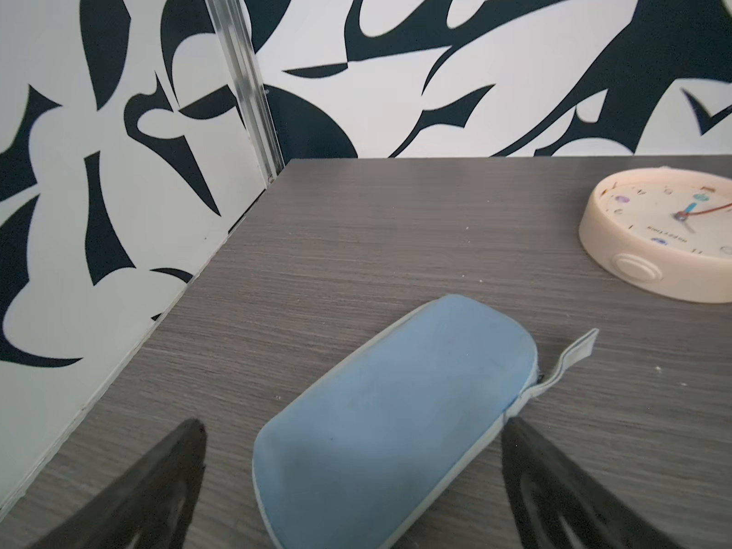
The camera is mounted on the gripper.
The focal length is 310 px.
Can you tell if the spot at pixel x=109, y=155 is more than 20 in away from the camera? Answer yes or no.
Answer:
no
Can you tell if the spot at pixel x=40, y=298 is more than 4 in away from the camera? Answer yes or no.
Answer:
yes
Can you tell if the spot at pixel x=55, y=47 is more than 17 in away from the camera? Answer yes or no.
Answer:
no
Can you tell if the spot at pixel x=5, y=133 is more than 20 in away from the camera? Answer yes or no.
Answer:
no
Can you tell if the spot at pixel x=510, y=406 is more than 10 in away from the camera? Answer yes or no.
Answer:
no
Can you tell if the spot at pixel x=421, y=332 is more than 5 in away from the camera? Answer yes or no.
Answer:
yes
